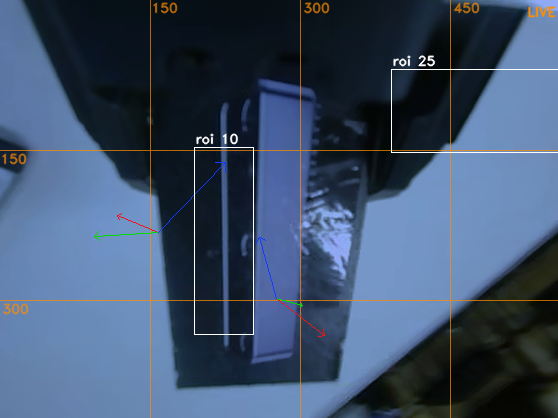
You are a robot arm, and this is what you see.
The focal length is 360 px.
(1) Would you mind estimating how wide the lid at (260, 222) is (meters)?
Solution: About 0.053 meters.
